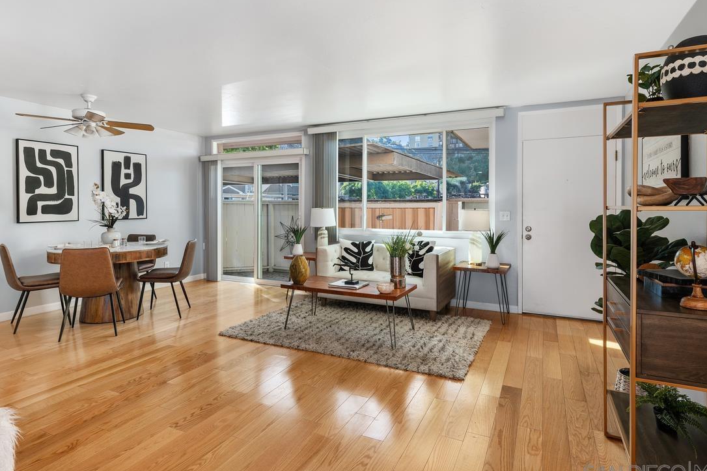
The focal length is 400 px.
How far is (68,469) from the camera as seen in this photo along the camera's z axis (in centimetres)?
188

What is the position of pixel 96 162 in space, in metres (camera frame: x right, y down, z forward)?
(-3.29, -0.93, 5.10)

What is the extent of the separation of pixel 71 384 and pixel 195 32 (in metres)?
2.54

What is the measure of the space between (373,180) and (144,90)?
2.91m

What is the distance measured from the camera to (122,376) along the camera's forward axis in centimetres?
290

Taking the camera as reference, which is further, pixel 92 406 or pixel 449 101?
pixel 449 101

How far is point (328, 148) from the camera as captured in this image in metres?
5.61

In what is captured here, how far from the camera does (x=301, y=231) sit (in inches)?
227

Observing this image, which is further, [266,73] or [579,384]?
[266,73]

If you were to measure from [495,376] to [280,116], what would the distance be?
3.87 metres

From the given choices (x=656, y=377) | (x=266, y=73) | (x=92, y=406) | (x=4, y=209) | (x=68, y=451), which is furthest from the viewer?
(x=4, y=209)

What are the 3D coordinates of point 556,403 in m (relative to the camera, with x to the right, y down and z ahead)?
(1.25, 1.04, 2.53)

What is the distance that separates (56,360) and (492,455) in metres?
3.29

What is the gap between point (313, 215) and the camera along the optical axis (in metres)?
5.26

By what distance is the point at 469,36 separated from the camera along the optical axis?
2.73m

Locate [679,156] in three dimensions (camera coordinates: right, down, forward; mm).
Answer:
(1872, -456, 2323)

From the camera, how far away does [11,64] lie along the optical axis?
3.22 m

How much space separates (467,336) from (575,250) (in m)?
1.66

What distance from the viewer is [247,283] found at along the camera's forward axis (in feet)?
21.3

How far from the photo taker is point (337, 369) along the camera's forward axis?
9.98ft

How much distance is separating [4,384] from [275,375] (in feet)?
6.04

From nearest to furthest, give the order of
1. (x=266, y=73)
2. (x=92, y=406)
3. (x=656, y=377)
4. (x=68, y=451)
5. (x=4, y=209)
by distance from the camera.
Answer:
(x=656, y=377)
(x=68, y=451)
(x=92, y=406)
(x=266, y=73)
(x=4, y=209)

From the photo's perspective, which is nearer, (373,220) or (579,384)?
(579,384)
